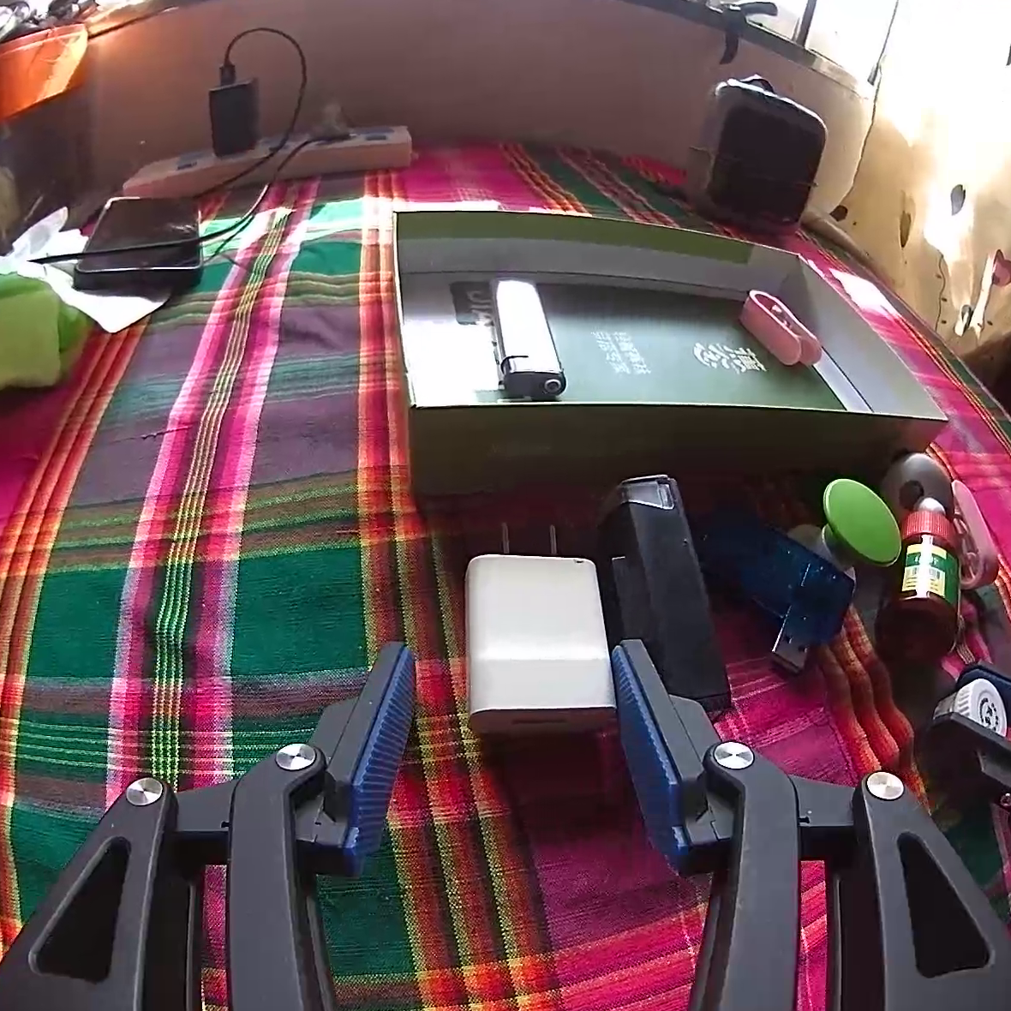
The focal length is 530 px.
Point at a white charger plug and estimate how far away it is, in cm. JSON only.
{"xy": [541, 640], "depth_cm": 11.5}
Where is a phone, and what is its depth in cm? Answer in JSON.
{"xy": [142, 242], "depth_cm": 21.9}
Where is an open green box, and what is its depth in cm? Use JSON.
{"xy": [665, 451], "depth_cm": 16.2}
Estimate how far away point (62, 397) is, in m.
0.17
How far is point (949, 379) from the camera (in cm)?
29.4
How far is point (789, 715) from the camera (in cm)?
13.0
